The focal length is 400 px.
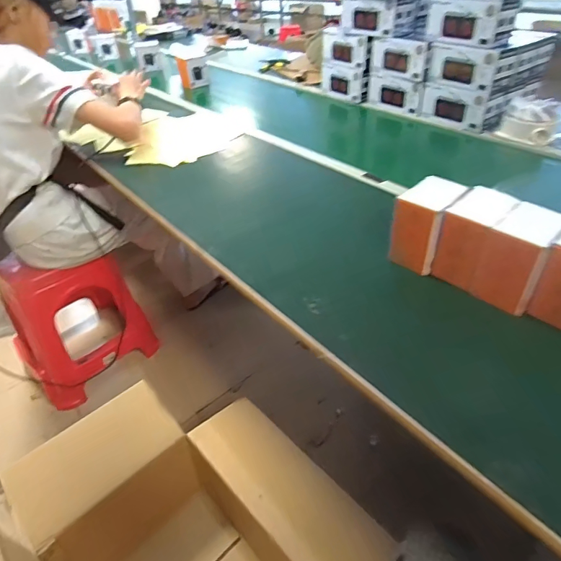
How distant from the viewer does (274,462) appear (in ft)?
2.932

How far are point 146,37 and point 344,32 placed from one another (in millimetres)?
1672

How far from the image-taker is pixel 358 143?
136.3 centimetres

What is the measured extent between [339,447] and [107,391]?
73.2cm

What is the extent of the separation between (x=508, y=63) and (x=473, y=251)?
2.517 ft

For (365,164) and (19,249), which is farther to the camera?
(365,164)

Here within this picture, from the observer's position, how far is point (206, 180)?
3.280 ft

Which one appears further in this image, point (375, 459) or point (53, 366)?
point (53, 366)

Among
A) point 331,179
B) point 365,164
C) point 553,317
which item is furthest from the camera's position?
point 365,164

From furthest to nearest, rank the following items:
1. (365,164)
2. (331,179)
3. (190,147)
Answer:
(365,164) → (190,147) → (331,179)

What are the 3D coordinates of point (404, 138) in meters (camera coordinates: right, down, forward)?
(0.387, -0.444, 1.212)

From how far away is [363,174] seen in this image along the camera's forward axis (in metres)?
0.861

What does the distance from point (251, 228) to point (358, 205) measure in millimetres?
307

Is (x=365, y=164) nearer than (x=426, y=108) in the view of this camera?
No

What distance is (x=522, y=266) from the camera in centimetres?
49.5

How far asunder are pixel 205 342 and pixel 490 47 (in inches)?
49.38

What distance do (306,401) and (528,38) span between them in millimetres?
1240

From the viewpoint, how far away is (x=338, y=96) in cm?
132.4

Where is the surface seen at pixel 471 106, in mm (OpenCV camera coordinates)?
(504, -460, 1010)

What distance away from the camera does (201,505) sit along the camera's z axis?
3.949 ft

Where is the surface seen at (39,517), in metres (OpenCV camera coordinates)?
(-0.437, 0.426, 0.796)

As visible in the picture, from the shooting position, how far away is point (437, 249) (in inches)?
22.10

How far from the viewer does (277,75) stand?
1.548m
